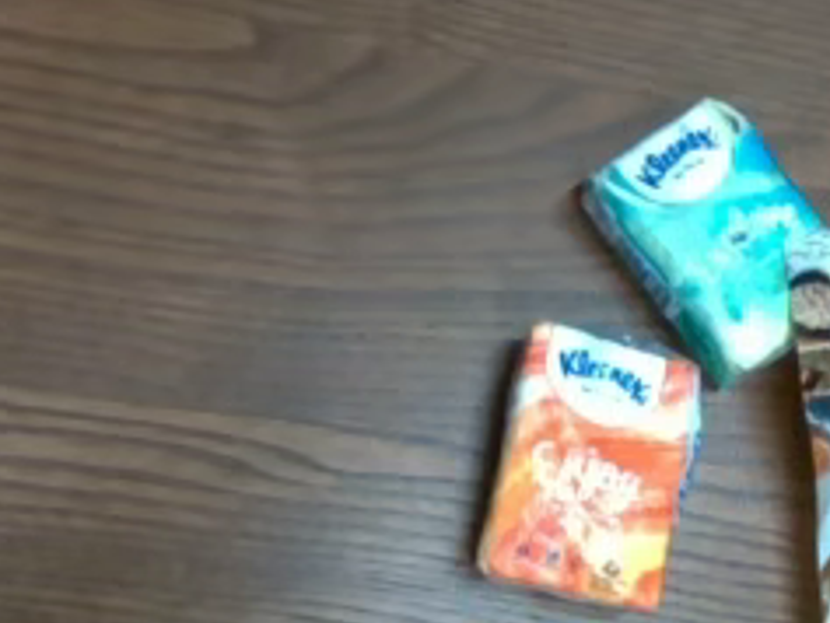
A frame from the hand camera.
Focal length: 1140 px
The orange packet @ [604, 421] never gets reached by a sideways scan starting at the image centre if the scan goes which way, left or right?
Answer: left
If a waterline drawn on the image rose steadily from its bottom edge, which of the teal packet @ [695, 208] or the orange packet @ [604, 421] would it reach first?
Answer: the orange packet
